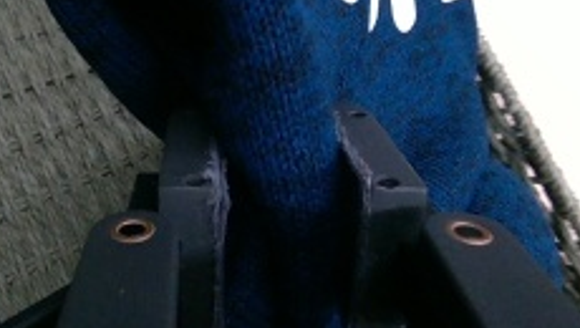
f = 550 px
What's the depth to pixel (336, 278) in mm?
around 92 millimeters

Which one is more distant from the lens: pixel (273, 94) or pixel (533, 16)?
pixel (533, 16)

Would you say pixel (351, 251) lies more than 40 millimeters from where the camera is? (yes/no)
yes

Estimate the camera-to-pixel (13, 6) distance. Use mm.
around 244 millimeters

